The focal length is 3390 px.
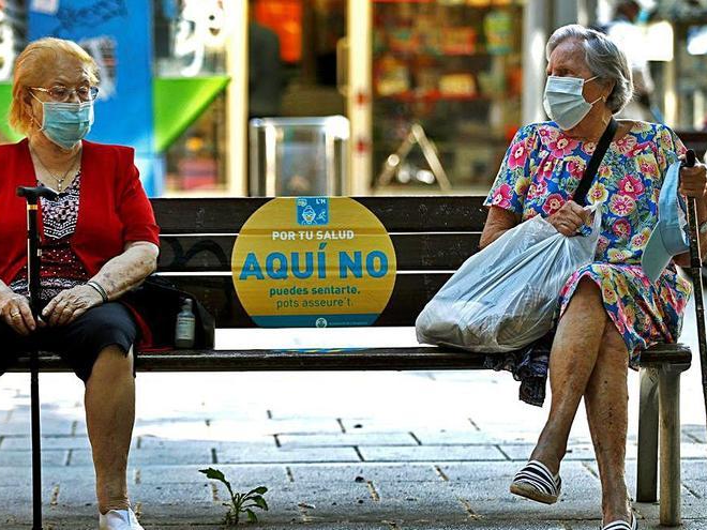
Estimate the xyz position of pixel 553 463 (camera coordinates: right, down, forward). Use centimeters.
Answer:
(53, 53, 903)

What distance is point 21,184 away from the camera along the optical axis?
31.3 ft

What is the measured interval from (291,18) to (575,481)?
2285 cm

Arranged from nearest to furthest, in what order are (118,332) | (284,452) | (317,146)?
(118,332)
(284,452)
(317,146)

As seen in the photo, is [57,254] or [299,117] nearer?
[57,254]

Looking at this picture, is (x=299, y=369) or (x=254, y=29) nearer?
(x=299, y=369)

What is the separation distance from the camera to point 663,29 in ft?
110

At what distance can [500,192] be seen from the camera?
10002 millimetres

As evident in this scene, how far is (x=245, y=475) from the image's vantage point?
35.8 feet

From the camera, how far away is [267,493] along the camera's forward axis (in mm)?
10382

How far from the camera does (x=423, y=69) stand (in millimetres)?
33253

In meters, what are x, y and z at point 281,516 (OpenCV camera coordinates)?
(-0.21, 0.73, 9.80)

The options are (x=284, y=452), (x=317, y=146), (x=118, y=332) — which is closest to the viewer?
(x=118, y=332)

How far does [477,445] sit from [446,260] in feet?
4.24

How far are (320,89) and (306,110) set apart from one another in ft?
0.87

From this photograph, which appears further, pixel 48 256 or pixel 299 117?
pixel 299 117

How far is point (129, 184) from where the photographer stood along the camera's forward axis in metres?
9.73

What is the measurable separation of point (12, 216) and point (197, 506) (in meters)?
1.13

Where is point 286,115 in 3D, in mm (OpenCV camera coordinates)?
(-655, -1467, 33185)

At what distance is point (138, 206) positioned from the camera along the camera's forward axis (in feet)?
31.8

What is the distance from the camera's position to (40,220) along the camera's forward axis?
957 centimetres

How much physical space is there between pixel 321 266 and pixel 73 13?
798 cm

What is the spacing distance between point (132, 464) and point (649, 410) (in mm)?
2078
